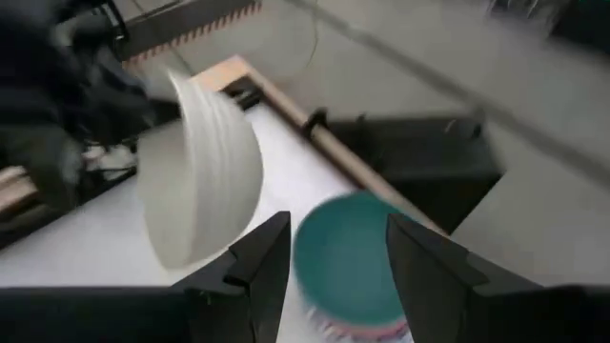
* **measured fingertip distance to the teal bowl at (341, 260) (m):** 0.284
